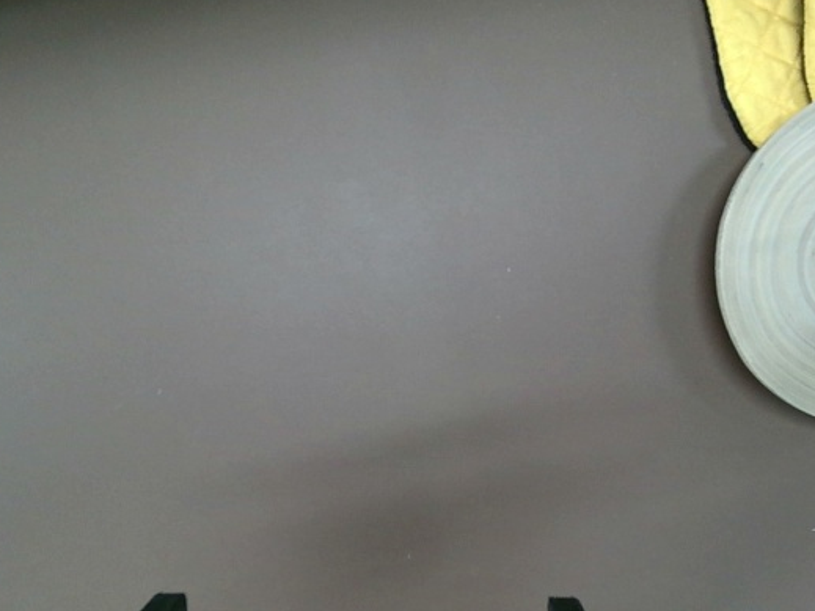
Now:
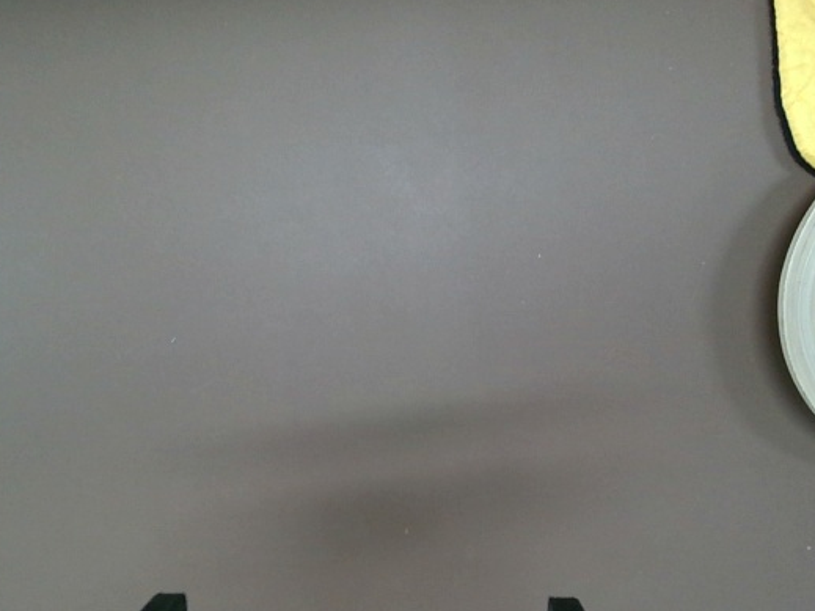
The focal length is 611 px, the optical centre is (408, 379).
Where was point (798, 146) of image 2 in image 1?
[749, 135]
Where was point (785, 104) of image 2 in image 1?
[731, 96]
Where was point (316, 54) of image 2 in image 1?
[268, 100]
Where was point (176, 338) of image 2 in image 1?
[162, 389]
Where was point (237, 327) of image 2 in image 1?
[220, 372]
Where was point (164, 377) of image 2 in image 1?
[153, 429]
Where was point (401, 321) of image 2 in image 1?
[379, 348]
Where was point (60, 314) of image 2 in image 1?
[46, 378]
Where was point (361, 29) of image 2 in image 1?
[310, 71]
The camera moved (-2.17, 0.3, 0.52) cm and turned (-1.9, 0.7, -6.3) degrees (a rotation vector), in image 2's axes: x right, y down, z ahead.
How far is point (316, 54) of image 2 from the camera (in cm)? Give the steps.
Same point in image 1: (268, 100)
Lens distortion: small
Corrected for the turn = (268, 100) rotated by (1.9, -0.7, 6.3) degrees = (291, 60)
Shift in x = 291 - 316 = -25 px
Pixels from centre = 291 - 408 = -117 px
Depth = (focal length * move right - pixels from centre * move ahead) / shift = (611 * (-2.17) - (-117) * 0.52) / (-25) = (-1325.87 - (-60.84)) / (-25) = -1265.03 / (-25) = 50.6 cm
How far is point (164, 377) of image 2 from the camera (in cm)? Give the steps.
Same point in image 1: (153, 429)
Lens distortion: small
Corrected for the turn = (153, 429) rotated by (1.9, -0.7, 6.3) degrees = (142, 380)
Shift in x = 142 - 164 = -22 px
Pixels from centre = 142 - 408 = -266 px
Depth = (focal length * move right - pixels from centre * move ahead) / shift = (611 * (-2.17) - (-266) * 0.52) / (-22) = (-1325.87 - (-138.32)) / (-22) = -1187.55 / (-22) = 54.0 cm
